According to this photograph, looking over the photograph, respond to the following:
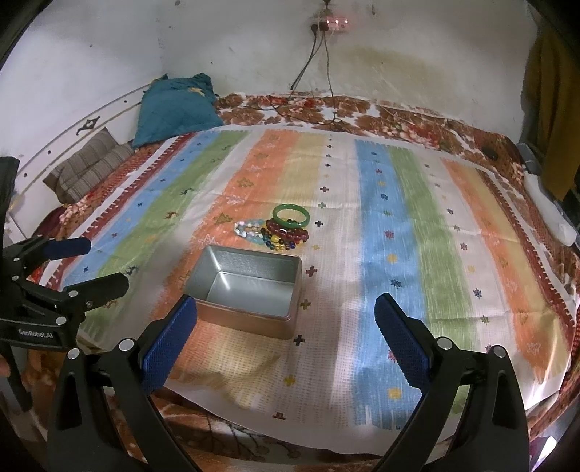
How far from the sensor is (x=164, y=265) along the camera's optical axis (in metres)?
0.35

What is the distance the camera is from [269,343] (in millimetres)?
272

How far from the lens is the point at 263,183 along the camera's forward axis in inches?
20.56

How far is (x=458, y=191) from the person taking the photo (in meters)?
0.51

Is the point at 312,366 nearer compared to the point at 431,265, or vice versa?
the point at 312,366

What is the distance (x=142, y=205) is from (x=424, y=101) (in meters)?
1.22

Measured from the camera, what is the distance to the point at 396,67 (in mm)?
727

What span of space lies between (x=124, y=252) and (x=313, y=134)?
67.0 centimetres

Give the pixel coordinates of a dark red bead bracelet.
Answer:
(290, 231)

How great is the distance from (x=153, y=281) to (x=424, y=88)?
124.0 cm

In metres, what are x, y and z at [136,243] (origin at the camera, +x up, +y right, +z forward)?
(-0.015, -0.323, 0.391)

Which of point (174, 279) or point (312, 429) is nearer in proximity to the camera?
point (312, 429)

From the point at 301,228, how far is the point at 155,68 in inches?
51.32

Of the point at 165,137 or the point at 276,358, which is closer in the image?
the point at 276,358

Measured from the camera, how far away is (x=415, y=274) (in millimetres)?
339

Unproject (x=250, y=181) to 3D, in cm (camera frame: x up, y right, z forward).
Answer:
(13.1, -9.5, 52.7)

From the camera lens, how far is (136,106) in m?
0.82

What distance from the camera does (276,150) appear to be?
24.96 inches

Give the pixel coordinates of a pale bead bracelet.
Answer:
[250, 229]
